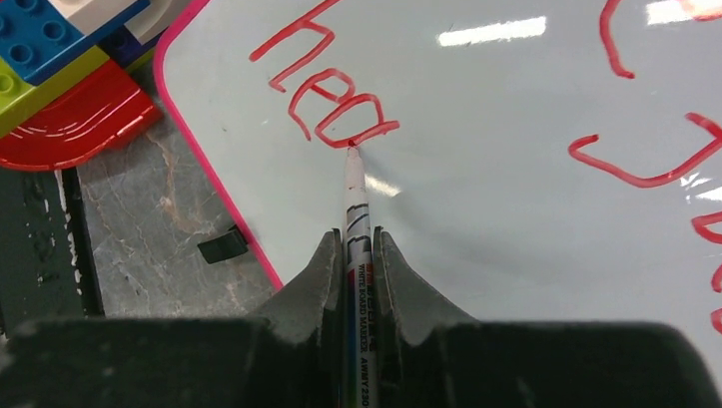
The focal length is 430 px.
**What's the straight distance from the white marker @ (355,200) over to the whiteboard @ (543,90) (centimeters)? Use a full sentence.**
The Euclidean distance from the white marker @ (355,200) to the whiteboard @ (543,90) measures 8 cm.

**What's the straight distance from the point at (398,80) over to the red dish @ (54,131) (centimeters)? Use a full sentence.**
The Euclidean distance from the point at (398,80) to the red dish @ (54,131) measures 17 cm.

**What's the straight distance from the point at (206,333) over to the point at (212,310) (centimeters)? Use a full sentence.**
The Euclidean distance from the point at (206,333) to the point at (212,310) measures 24 cm.

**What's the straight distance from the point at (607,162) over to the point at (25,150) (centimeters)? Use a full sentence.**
The Euclidean distance from the point at (607,162) to the point at (25,150) measures 26 cm.

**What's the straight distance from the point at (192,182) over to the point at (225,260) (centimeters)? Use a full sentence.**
The Euclidean distance from the point at (192,182) to the point at (225,260) measures 5 cm.

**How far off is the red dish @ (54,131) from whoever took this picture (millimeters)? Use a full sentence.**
From where the picture was taken, the red dish @ (54,131) is about 214 mm away.

